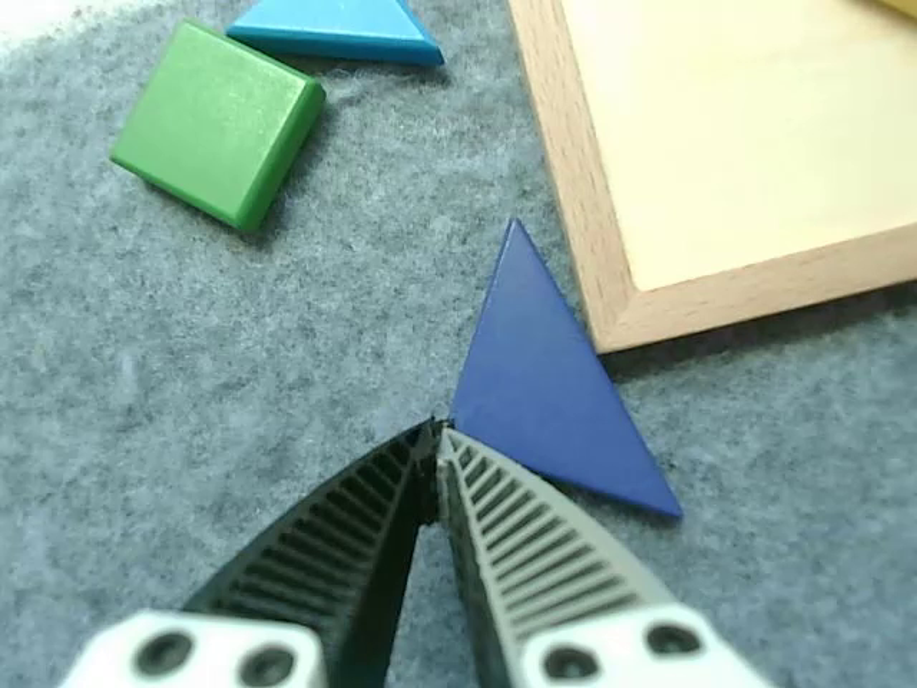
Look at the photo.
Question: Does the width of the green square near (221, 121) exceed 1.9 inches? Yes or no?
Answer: no

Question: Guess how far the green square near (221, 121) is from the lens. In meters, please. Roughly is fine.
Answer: 0.14

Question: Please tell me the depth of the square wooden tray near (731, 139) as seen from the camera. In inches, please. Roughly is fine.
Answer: 5

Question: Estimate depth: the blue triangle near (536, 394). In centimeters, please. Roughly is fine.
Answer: 12

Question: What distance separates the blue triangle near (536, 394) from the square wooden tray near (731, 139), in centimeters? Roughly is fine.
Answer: 6

